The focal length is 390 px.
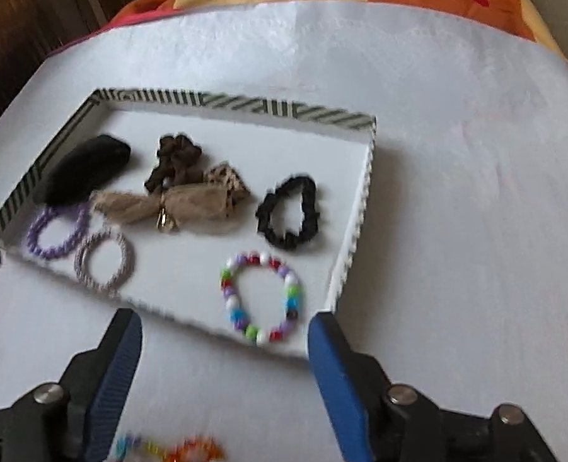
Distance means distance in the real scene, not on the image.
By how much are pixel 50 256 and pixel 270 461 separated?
0.261 metres

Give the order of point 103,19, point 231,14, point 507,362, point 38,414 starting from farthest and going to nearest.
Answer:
point 103,19, point 231,14, point 507,362, point 38,414

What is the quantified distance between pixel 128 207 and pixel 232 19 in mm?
279

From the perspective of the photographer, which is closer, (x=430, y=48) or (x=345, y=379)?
(x=345, y=379)

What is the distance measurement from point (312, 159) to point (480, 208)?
16.4cm

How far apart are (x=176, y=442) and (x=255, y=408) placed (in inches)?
2.34

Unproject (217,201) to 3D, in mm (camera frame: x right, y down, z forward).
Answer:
(-54, -24, 312)

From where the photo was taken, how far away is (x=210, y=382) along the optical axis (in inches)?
9.98

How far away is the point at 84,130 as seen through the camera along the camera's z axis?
0.399m

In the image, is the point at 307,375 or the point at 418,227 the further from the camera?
the point at 418,227

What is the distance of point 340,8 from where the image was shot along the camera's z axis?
39.8cm

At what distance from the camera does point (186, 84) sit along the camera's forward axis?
1.348 feet

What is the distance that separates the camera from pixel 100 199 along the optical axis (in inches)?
12.30

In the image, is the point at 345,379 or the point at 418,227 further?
the point at 418,227

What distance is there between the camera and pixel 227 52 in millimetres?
414

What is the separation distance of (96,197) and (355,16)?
345mm

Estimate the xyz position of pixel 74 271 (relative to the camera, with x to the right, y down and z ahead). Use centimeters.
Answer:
(-18.5, 3.7, 30.6)

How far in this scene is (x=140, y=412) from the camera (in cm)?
24.0

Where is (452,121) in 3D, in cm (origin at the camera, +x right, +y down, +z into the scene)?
(18.0, -11.1, 36.8)

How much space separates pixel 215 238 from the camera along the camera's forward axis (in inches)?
12.52

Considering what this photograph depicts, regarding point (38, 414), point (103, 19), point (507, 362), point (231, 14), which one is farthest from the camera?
point (103, 19)

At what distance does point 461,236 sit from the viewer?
0.307m

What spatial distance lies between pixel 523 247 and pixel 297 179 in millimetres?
215
